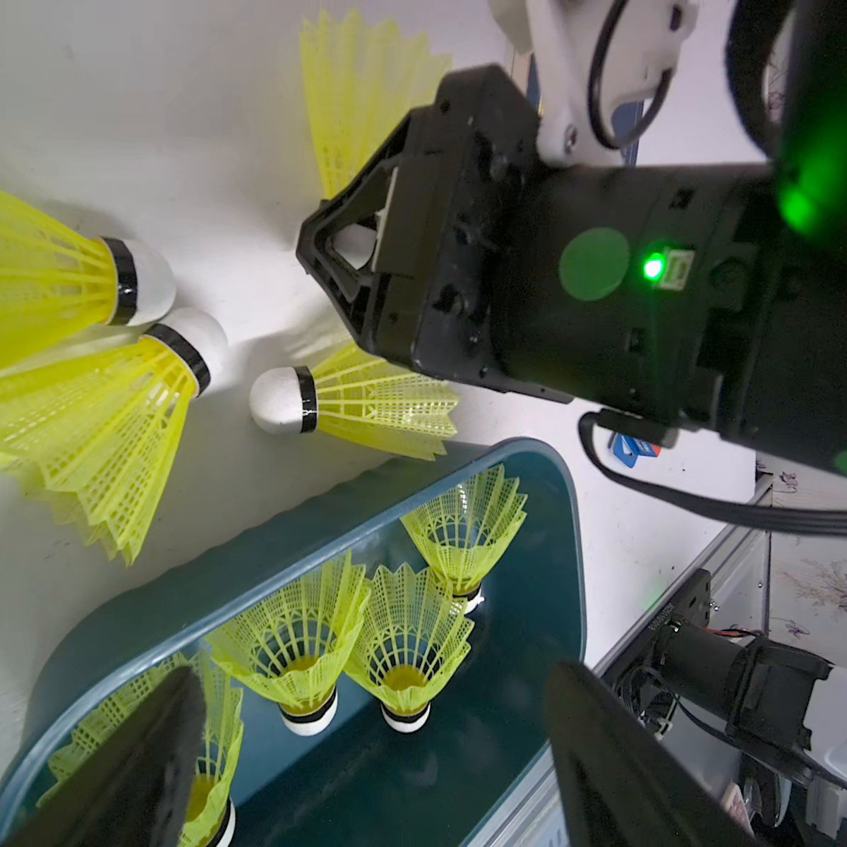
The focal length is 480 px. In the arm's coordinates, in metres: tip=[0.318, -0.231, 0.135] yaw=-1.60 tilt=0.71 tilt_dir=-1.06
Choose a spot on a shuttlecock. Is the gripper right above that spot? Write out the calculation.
Shuttlecock: at (355, 398)
Going straight down, the gripper lands at: (268, 577)
Offset right in the picture ≈ 0.051 m
Offset up in the picture ≈ 0.045 m
Picture right, in the arm's axes = (cos(yaw), sin(yaw)) = (cos(-1.60), sin(-1.60)) = (-0.029, -1.000)
Picture up, in the arm's axes = (-sin(yaw), cos(yaw)) = (1.000, -0.029)
Move = offset right * picture right + offset up * picture up = 0.051 * (-0.029, -1.000) + 0.045 * (1.000, -0.029) = (0.044, -0.052) m
New position = tip + move = (0.318, -0.231) + (0.044, -0.052) = (0.362, -0.283) m
Distance to move = sqrt(0.044^2 + (-0.052)^2) = 0.068 m
Lined up (within 0.02 m)? 0.068 >= 0.02, so no
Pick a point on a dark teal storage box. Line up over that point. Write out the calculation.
Dark teal storage box: at (364, 783)
Going straight down, the gripper lands at: (268, 577)
Offset right in the picture ≈ 0.066 m
Offset up in the picture ≈ -0.139 m
Picture right, in the arm's axes = (cos(yaw), sin(yaw)) = (cos(-1.60), sin(-1.60)) = (-0.029, -1.000)
Picture up, in the arm's axes = (-sin(yaw), cos(yaw)) = (1.000, -0.029)
Move = offset right * picture right + offset up * picture up = 0.066 * (-0.029, -1.000) + (-0.139) * (1.000, -0.029) = (-0.141, -0.062) m
New position = tip + move = (0.318, -0.231) + (-0.141, -0.062) = (0.177, -0.293) m
Distance to move = sqrt((-0.141)^2 + (-0.062)^2) = 0.154 m
Lined up before moving (within 0.02 m)? 0.154 >= 0.02, so no
